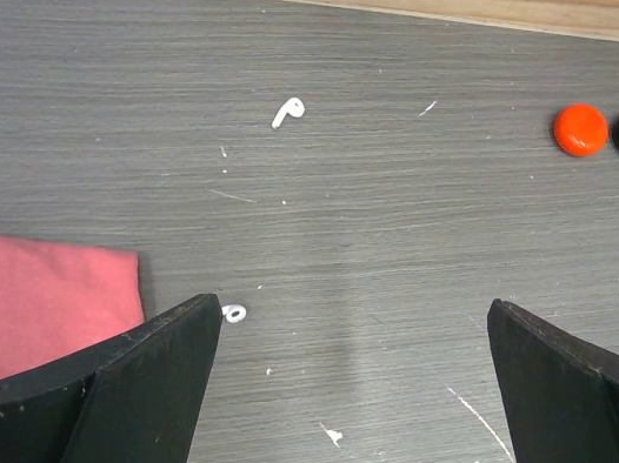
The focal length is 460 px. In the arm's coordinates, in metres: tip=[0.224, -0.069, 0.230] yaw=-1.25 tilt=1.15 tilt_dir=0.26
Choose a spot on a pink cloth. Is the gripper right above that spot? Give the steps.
Pink cloth: at (57, 299)
Spot straight below the gripper: (316, 346)
Error right in the image ≈ -0.181 m
Error up in the image ≈ 0.026 m
Image right, in the arm's axes = (cos(yaw), sin(yaw)) = (cos(-1.25), sin(-1.25)) = (0.315, -0.949)
Image up, in the arm's axes = (-sin(yaw), cos(yaw)) = (0.949, 0.315)
Move = error right × image right + error up × image up = -0.181 × (0.315, -0.949) + 0.026 × (0.949, 0.315) = (-0.032, 0.180) m
New position = tip + move = (0.224, -0.069) + (-0.032, 0.180) = (0.192, 0.111) m
Length of the move = √((-0.032)² + 0.180²) = 0.183 m
Lined up (within 0.02 m)? 0.183 ≥ 0.02, so no
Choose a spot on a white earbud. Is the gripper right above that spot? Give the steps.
White earbud: at (292, 107)
Spot straight below the gripper: (316, 346)
Error right in the image ≈ -0.028 m
Error up in the image ≈ 0.201 m
Image right, in the arm's axes = (cos(yaw), sin(yaw)) = (cos(-1.25), sin(-1.25)) = (0.315, -0.949)
Image up, in the arm's axes = (-sin(yaw), cos(yaw)) = (0.949, 0.315)
Move = error right × image right + error up × image up = -0.028 × (0.315, -0.949) + 0.201 × (0.949, 0.315) = (0.182, 0.090) m
New position = tip + move = (0.224, -0.069) + (0.182, 0.090) = (0.406, 0.021) m
Length of the move = √(0.182² + 0.090²) = 0.203 m
Lined up (within 0.02 m)? 0.203 ≥ 0.02, so no
